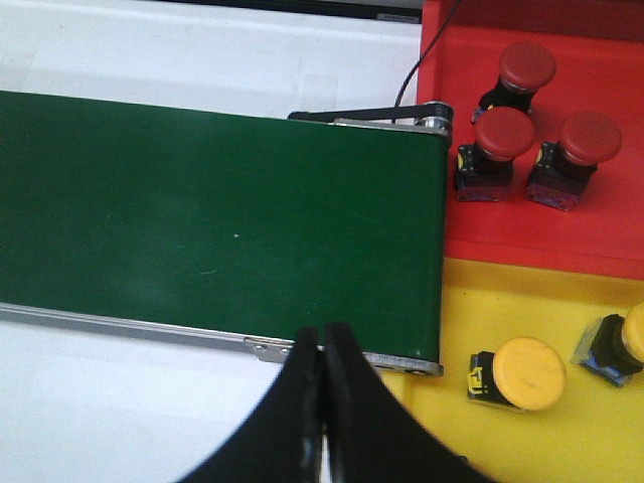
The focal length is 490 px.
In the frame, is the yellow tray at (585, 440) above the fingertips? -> no
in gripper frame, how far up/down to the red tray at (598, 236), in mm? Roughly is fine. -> down 64 millimetres
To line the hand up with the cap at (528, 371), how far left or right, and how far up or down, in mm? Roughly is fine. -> right 107 millimetres; down 92 millimetres
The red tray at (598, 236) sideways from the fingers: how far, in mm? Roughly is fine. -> right 203 millimetres
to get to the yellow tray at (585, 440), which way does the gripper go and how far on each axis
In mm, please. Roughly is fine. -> right 165 millimetres; down 166 millimetres; forward 154 millimetres
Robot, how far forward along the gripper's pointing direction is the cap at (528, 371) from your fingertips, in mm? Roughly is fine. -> 123 millimetres
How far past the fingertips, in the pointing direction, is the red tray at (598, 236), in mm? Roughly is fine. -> 249 millimetres
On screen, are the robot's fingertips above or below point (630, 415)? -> above
